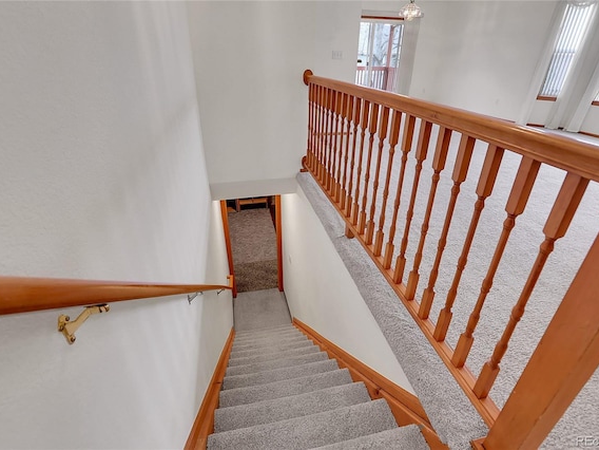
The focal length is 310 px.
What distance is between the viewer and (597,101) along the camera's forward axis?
525 cm

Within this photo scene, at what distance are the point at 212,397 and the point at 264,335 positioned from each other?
2.32 meters

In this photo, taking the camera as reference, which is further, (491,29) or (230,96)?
(491,29)

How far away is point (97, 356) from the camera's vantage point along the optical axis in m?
0.74

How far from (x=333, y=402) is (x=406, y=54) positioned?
6348 millimetres

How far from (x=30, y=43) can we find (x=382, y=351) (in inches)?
65.6

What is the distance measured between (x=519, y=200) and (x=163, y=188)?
1.36 meters

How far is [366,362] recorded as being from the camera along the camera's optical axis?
1.84 meters

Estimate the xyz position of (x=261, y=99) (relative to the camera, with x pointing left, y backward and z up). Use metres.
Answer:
(0.36, -2.97, 1.17)

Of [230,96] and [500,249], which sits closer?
[500,249]

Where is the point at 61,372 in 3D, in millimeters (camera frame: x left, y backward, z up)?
(447, -603, -277)

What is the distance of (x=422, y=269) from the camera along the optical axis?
171 cm

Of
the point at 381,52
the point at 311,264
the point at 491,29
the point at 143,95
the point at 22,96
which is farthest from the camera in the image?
the point at 381,52

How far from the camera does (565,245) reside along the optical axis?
1.90 metres

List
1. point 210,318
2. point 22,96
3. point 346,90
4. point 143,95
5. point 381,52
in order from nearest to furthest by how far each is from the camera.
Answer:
point 22,96, point 143,95, point 346,90, point 210,318, point 381,52

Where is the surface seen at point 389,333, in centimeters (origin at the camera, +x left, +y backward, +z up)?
(-40, -138, -48)

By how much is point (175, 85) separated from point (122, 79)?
0.95 meters

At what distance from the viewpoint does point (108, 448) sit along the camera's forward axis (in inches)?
30.2

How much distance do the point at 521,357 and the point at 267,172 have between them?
2.66 m

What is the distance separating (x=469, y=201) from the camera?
2516 mm

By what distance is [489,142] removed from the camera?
0.85 m

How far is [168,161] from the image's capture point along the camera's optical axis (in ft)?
5.18

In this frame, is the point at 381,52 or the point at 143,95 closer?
the point at 143,95
